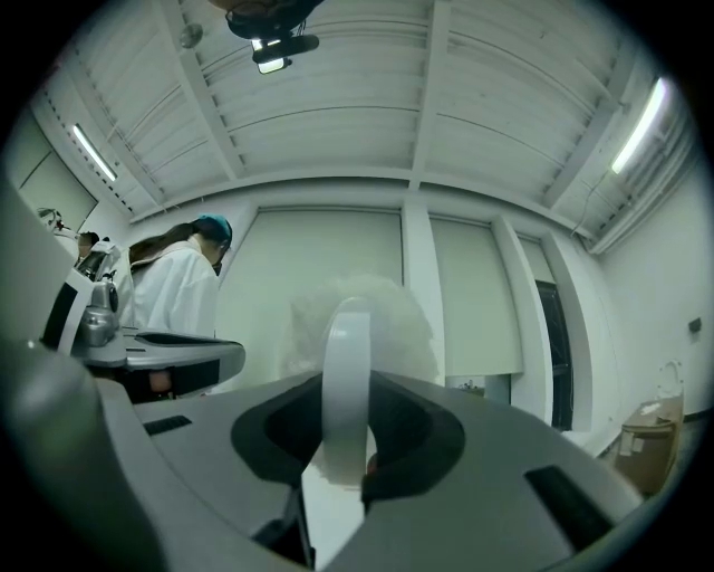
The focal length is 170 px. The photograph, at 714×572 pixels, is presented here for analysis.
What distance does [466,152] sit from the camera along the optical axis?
3.949ft

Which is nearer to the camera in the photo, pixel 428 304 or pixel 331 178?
pixel 428 304

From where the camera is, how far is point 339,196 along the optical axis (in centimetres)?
155.9

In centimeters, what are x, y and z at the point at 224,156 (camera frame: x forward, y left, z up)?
(119.0, 134.2, 132.3)

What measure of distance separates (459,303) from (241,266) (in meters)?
1.910

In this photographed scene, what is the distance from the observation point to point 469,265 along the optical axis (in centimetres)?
136.8

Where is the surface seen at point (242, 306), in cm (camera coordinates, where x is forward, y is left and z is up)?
(119.5, 91.3, -15.8)

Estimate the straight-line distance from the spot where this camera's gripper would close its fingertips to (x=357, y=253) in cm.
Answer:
135.6

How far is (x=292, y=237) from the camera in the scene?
151.0 cm

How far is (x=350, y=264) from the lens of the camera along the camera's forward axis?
137.2 centimetres

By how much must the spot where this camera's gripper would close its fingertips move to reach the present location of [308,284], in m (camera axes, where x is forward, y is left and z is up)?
(1.183, 0.371, 0.074)

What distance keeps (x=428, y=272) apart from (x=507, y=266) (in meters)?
0.963

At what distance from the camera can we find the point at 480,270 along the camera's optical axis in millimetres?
1343

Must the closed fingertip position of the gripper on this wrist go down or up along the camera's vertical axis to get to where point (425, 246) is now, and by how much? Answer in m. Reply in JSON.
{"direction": "up", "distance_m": 0.375}

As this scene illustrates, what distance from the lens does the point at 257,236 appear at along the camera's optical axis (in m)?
1.533

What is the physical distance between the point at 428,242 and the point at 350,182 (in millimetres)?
1010

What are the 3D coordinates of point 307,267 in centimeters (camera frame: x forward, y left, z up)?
(135.8, 40.9, 16.1)

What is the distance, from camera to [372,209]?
1.640m

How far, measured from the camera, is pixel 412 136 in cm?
120.0

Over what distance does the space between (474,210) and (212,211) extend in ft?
9.662

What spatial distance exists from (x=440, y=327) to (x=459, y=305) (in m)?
0.392

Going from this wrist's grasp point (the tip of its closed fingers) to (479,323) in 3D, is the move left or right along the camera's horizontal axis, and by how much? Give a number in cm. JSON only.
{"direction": "right", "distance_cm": 97.4}

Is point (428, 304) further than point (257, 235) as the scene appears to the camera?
No

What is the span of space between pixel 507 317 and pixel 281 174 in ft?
8.262
